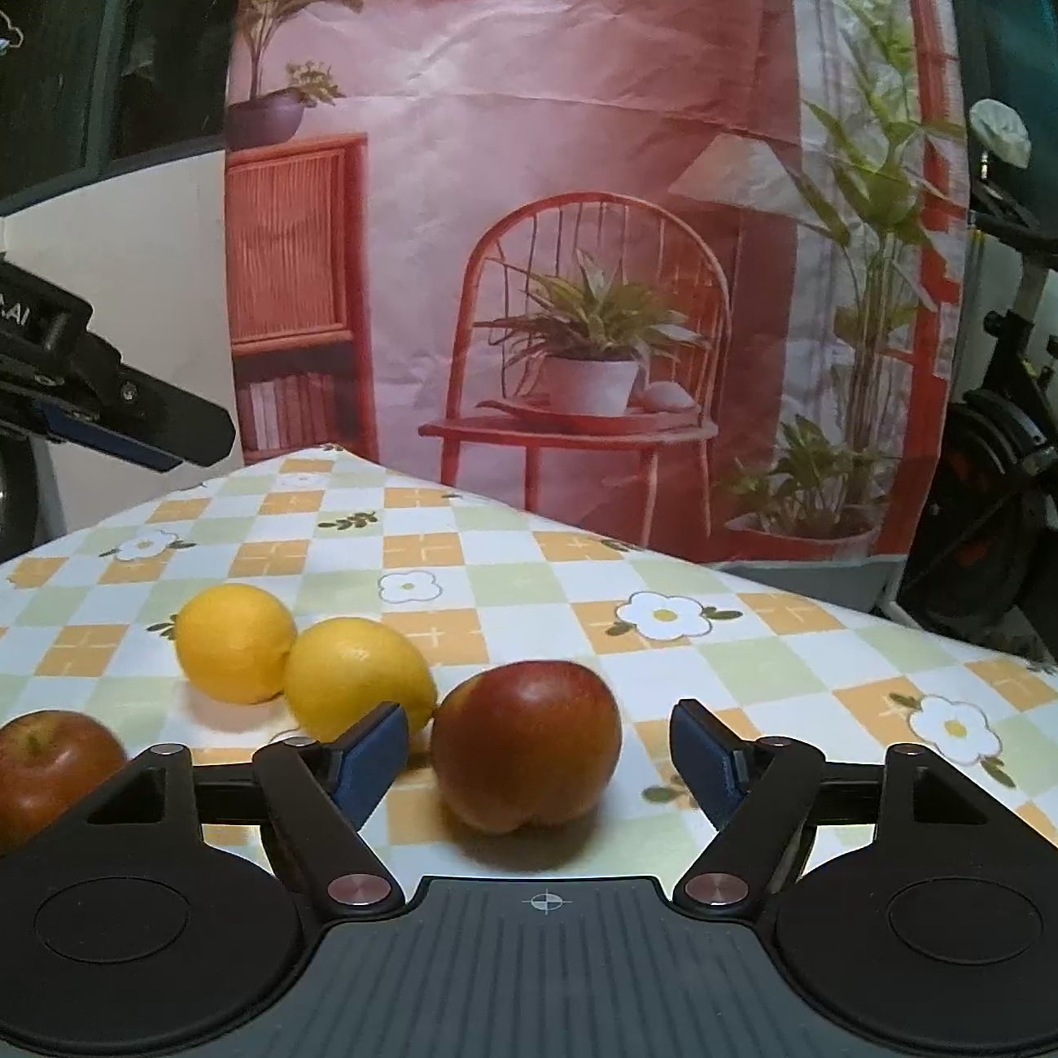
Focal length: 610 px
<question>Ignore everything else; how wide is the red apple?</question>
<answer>approx. 66 mm</answer>
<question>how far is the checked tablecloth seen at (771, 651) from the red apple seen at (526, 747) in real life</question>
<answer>approx. 187 mm</answer>
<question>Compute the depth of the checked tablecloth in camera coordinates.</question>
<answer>approx. 317 mm</answer>
